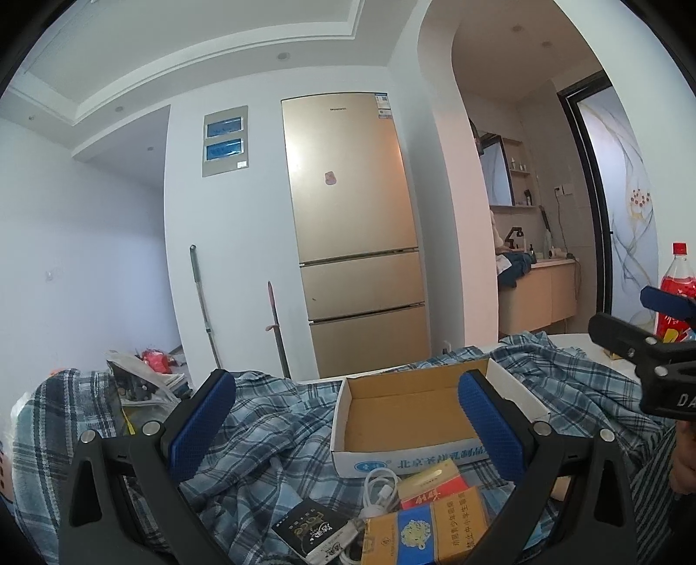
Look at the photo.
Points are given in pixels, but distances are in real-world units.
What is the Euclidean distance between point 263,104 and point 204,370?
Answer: 1.90 m
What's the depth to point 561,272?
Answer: 1.35 m
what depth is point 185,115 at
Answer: 1.38 m
